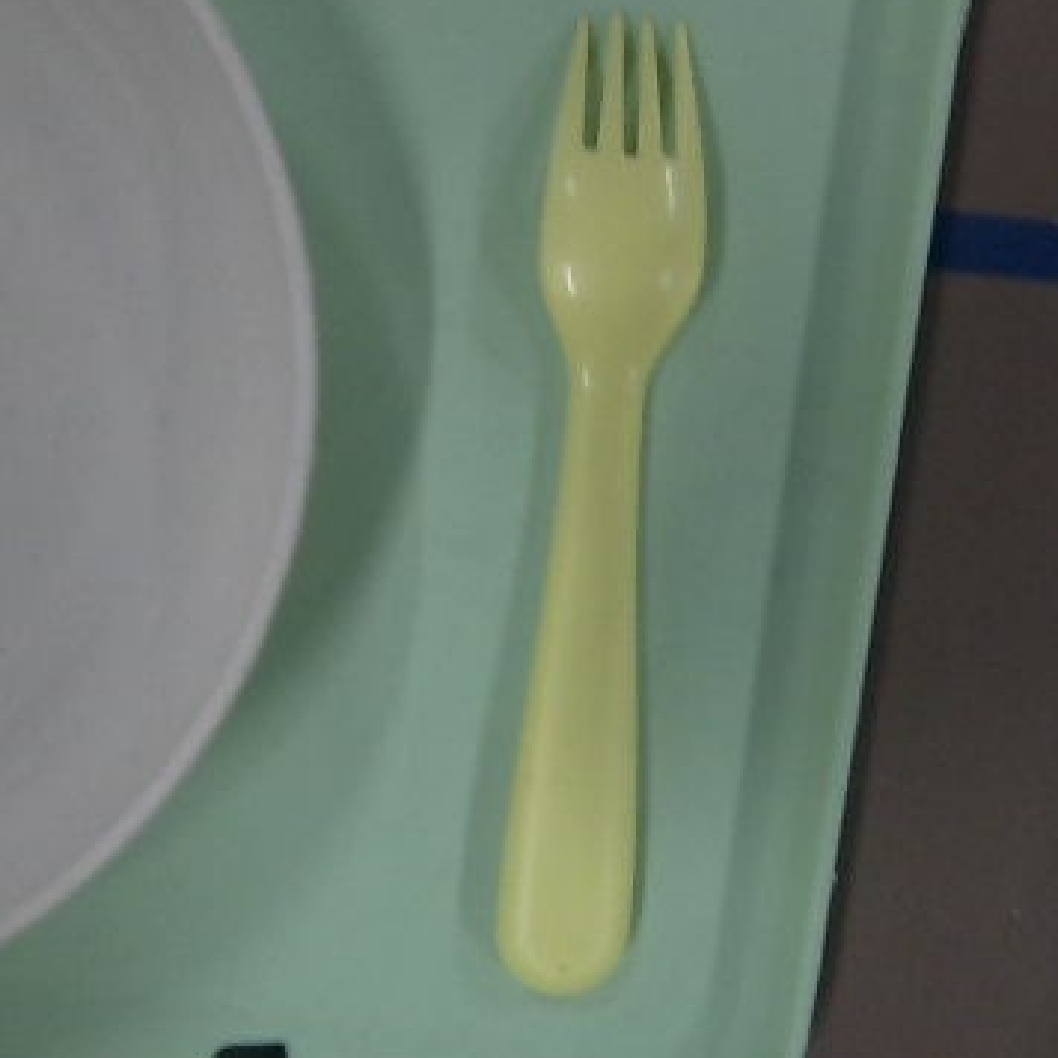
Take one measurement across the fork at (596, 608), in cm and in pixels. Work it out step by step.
True size ≈ 15.7 cm
Endpoints: (569, 995), (638, 28)
Size in the image = √((638 − 569)² + (995 − 28)²) = 969 px
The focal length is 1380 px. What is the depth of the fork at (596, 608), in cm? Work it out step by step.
Distance from the camera = focal length × true size ÷ size in the image = 1380 × 15.7 ÷ 969 = 22.4 cm
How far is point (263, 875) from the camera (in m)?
0.228
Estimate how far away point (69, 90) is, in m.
0.210
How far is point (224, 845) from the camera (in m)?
0.227
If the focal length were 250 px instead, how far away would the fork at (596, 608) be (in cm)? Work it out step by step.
Distance from the camera = focal length × true size ÷ size in the image = 250 × 15.7 ÷ 969 = 4.1 cm
